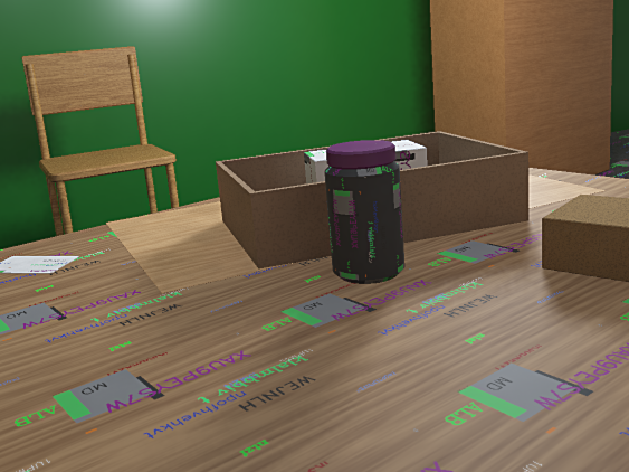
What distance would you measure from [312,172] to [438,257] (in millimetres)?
192

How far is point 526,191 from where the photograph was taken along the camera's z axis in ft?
2.438

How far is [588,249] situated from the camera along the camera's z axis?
58.1 centimetres

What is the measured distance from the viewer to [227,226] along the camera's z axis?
82.7 centimetres

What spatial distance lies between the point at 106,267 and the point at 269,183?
23.4 cm

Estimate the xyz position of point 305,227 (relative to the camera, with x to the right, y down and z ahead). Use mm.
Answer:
(-9, -8, 678)

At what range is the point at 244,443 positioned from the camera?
0.391m

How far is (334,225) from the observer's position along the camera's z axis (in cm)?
60.6

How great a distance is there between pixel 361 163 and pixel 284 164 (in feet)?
0.957

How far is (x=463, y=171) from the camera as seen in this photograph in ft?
2.343

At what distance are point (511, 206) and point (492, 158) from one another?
59 mm

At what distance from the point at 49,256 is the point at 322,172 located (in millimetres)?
317

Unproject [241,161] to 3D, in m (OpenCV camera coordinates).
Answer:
(-0.088, -0.090, 0.841)

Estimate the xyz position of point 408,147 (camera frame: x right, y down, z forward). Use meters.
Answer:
(0.107, -0.101, 0.790)

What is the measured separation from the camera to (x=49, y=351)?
530 millimetres

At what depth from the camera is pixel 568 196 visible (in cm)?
83.6

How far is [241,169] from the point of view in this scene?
84.3cm

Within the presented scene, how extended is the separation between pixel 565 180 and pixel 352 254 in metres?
0.438
